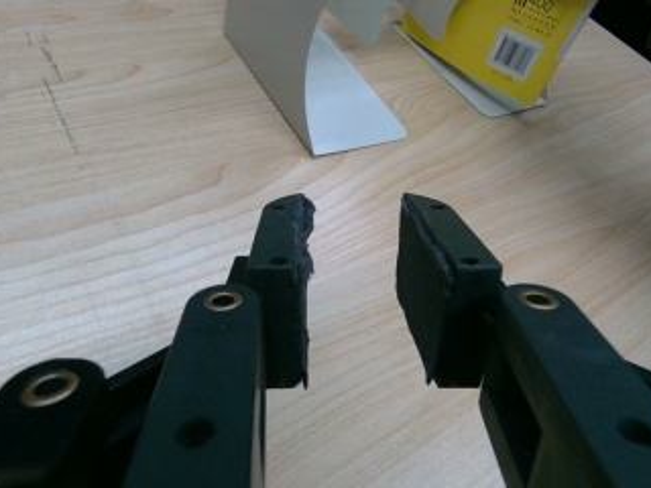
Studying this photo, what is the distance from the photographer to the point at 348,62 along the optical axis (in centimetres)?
35.0

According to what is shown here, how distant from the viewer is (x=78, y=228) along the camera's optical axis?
0.669 ft

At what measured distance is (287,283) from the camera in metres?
0.08

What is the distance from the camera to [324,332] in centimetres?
20.8

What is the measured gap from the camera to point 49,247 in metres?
0.20

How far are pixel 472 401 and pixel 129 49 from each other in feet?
0.96

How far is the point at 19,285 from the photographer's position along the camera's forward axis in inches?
7.16

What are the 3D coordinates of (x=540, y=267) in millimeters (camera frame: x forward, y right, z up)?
(275, 134, -15)

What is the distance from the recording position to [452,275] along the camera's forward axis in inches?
3.22

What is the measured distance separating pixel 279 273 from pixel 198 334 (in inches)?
0.76

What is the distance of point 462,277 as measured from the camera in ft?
0.26

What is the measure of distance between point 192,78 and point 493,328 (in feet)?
0.88

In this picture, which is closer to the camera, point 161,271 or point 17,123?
point 161,271

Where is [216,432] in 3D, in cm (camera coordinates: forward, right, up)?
(5.1, -1.3, -2.2)

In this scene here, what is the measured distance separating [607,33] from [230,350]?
0.68m

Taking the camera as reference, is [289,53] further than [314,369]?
Yes

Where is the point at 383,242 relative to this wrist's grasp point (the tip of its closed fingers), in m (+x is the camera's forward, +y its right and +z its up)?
(0.142, 0.028, -0.004)

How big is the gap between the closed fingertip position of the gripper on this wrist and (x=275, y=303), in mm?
33

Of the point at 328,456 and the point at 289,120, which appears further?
the point at 289,120

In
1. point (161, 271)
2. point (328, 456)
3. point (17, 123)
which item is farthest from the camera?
point (17, 123)

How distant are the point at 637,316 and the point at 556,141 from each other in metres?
0.16

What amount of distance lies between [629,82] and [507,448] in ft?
1.84

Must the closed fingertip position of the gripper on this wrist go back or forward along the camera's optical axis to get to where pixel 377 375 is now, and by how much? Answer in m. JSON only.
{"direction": "forward", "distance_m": 0.095}

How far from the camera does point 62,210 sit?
207mm

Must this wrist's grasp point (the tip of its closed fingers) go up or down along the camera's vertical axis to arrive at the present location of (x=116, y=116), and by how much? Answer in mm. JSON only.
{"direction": "up", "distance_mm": 68}

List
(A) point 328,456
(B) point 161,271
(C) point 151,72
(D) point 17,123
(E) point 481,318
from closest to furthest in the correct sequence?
(E) point 481,318 < (A) point 328,456 < (B) point 161,271 < (D) point 17,123 < (C) point 151,72

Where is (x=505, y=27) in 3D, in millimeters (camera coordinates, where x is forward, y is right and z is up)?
(341, 139, 168)
